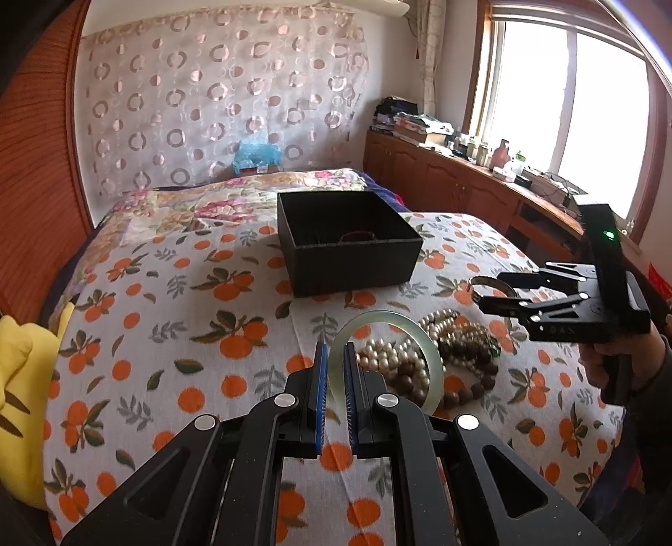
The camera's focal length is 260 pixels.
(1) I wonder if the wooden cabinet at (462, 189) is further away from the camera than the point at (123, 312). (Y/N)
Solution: Y
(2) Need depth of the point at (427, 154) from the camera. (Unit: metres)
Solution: Roughly 1.537 m
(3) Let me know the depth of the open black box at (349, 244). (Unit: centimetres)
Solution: Roughly 21.9 cm
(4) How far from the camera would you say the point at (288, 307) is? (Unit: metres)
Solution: Roughly 0.234 m
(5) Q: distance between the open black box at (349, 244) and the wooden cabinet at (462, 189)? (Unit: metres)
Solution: Roughly 1.480 m
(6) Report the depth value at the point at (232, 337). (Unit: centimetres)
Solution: Roughly 20.0 cm
